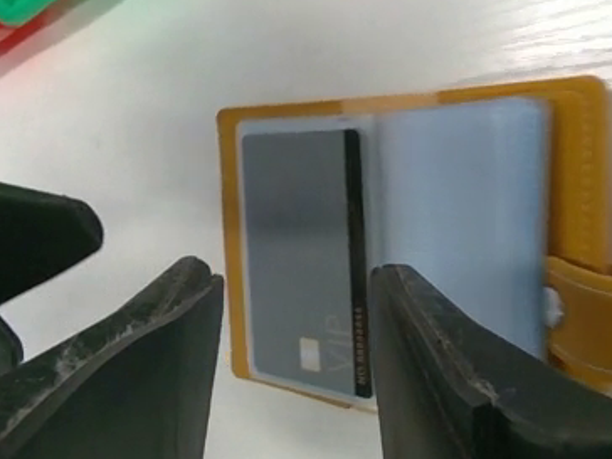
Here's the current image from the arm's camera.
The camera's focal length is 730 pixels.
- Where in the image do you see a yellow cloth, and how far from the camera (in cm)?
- I can't find the yellow cloth in this picture.
- Where in the image can you see the grey card?
- (295, 259)
